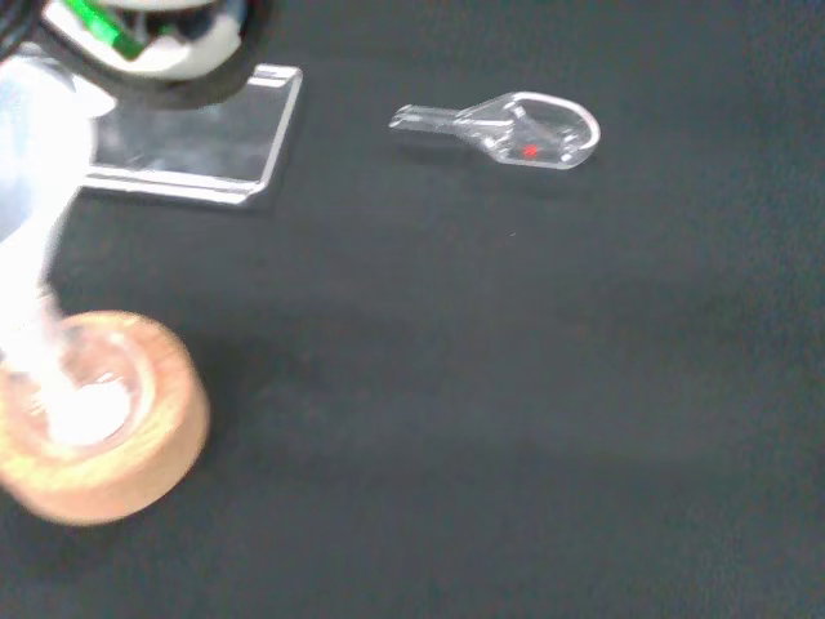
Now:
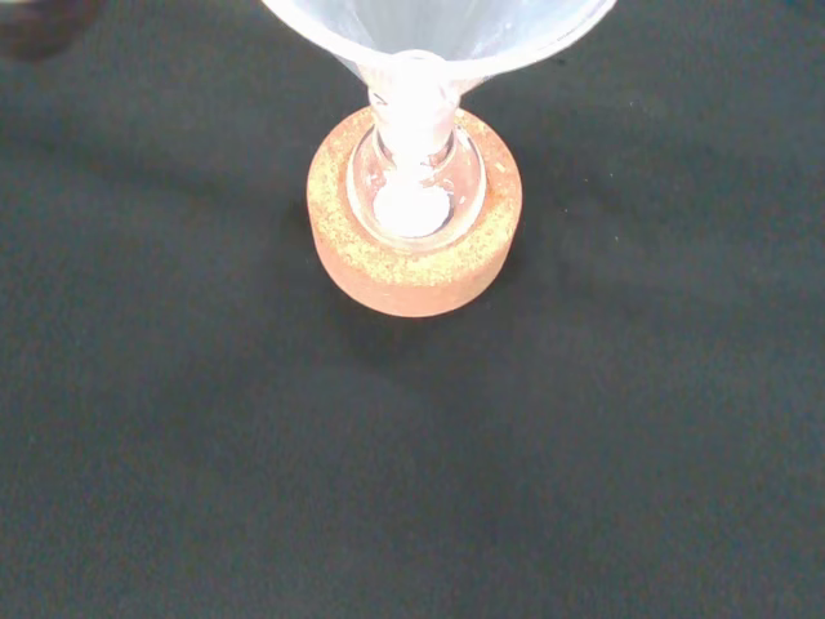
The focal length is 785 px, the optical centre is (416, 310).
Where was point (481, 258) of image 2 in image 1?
[145, 452]
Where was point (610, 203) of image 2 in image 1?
[304, 379]
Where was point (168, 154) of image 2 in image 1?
out of view
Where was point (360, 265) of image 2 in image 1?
[19, 477]
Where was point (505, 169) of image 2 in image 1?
[176, 363]
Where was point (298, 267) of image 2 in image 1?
out of view
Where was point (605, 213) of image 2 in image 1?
[299, 389]
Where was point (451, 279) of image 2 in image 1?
[114, 477]
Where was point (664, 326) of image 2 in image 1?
[355, 491]
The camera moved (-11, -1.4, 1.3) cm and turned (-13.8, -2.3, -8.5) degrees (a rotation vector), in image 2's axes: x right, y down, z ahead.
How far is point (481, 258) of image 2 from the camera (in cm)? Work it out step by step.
Same point in image 1: (145, 452)
Lens distortion: small
With the camera's turn undone = (145, 452) rotated by (13.8, 2.3, 8.5) degrees = (178, 223)
Shift in x = 178 - 481 = -303 px
Pixels from centre = 178 - 416 = -238 px
Depth = (focal length * move right - pixels from centre * move ahead) / shift = (785 * (-11) - (-238) * 1.3) / (-303) = (-8635 - (-309.4)) / (-303) = -8325.6 / (-303) = 27.5 cm
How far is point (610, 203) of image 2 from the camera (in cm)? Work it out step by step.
Same point in image 1: (304, 379)
Lens distortion: small
With the camera's turn undone = (304, 379) rotated by (13.8, 2.3, 8.5) degrees = (340, 174)
Shift in x = 340 - 610 = -270 px
Pixels from centre = 340 - 416 = -76 px
Depth = (focal length * move right - pixels from centre * move ahead) / shift = (785 * (-11) - (-76) * 1.3) / (-270) = (-8635 - (-98.8)) / (-270) = -8536.2 / (-270) = 31.6 cm
